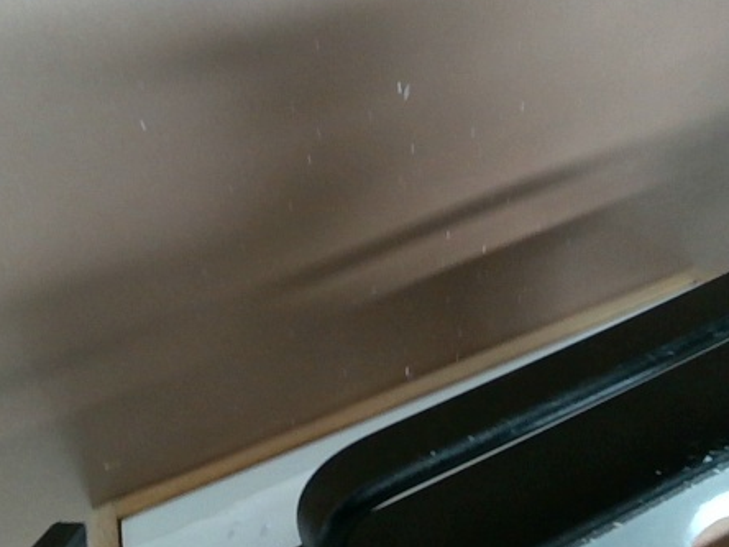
* **estimated depth of the point at x=573, y=358:** 14.2 centimetres.
* **camera-nearest of the point at x=527, y=326 and the point at x=260, y=224:** The point at x=260, y=224.
* **the point at x=493, y=432 camera distance:** 13.2 centimetres.
* **the point at x=655, y=536 ↔ the point at x=527, y=326 distance:** 18.0 centimetres.
* **farther item, the point at x=202, y=255 vs the point at x=655, y=536:** The point at x=202, y=255.
* **camera depth of the point at x=724, y=224:** 36.9 centimetres.
